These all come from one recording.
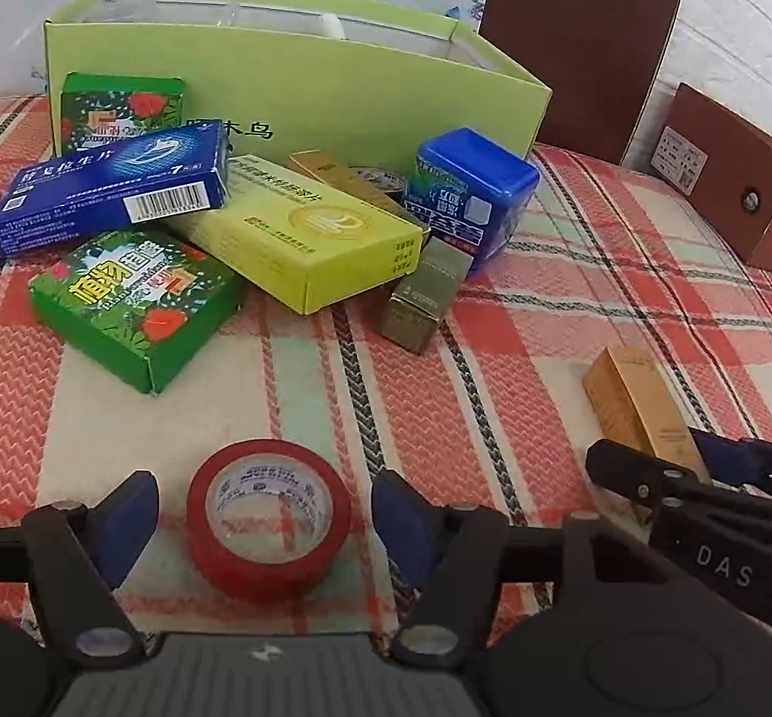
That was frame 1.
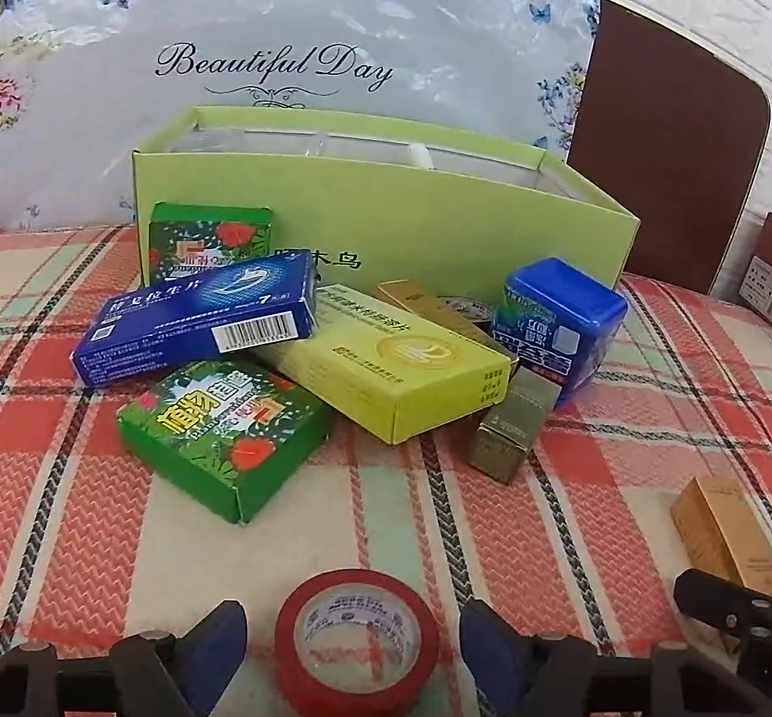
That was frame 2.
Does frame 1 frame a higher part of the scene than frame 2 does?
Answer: no
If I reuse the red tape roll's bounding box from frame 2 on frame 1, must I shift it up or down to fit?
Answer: up
